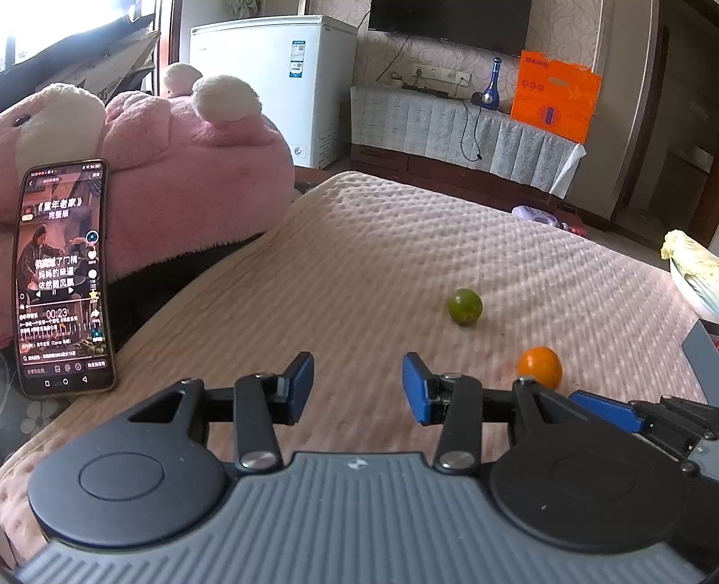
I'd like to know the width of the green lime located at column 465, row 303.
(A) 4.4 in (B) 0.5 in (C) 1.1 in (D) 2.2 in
(C) 1.1 in
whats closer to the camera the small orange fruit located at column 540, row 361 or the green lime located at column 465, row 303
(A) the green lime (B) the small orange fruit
(B) the small orange fruit
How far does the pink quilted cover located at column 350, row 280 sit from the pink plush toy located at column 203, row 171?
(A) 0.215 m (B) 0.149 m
(B) 0.149 m
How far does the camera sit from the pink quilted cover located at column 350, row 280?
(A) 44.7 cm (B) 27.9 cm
(B) 27.9 cm
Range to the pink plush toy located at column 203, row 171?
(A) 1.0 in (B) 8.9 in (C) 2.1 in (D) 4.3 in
(B) 8.9 in
